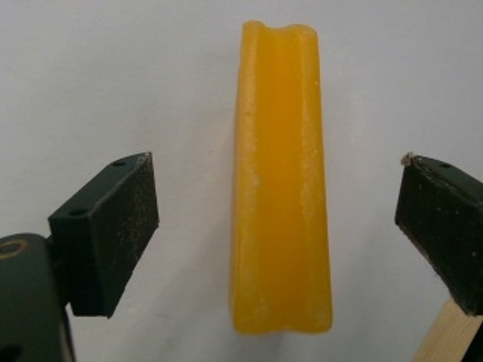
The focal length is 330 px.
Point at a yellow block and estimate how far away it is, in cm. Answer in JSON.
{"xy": [279, 293], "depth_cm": 9.9}
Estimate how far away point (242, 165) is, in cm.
10.8
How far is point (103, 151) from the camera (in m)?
0.172
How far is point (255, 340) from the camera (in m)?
0.154
